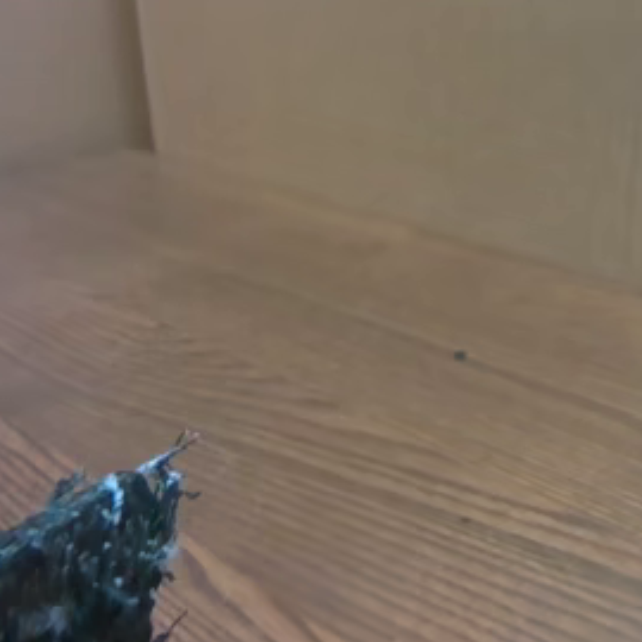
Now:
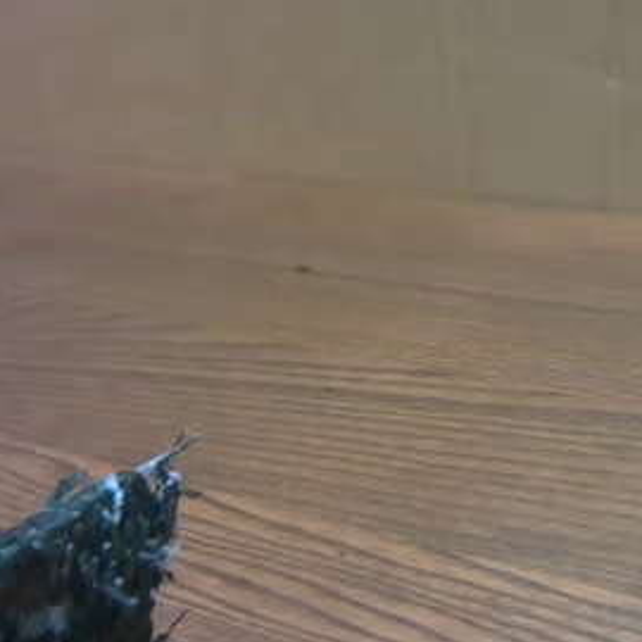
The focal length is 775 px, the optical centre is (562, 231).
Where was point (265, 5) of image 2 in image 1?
[463, 69]
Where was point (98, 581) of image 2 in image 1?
on the gripper
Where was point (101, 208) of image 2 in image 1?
[281, 250]
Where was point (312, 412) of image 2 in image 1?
[444, 546]
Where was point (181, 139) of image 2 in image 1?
[366, 188]
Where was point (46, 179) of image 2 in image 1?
[239, 211]
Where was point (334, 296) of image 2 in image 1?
[487, 396]
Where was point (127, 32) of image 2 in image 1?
[332, 79]
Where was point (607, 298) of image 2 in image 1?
out of view
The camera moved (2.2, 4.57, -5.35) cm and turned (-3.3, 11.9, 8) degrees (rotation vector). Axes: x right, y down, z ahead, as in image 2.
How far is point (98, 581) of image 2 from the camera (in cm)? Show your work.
In image 1: it moves with the camera, so can't triangulate
Depth ~ 7.8 cm
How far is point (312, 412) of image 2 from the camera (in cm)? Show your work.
In image 1: (444, 546)
Lens distortion: small
Without the rotation = (444, 546) rotated by (3.3, -11.9, -8) degrees = (321, 534)
Parallax in y = 534 - 412 = 122 px
Pixels from centre = 534 - 231 = 303 px
Depth = (focal length * move down - pixels from centre * move ahead) / parallax = (775 * 4.57 - 303 * (-5.35)) / 122 = (3541.75 - (-1621.05)) / 122 = 5162.8 / 122 = 42.3 cm
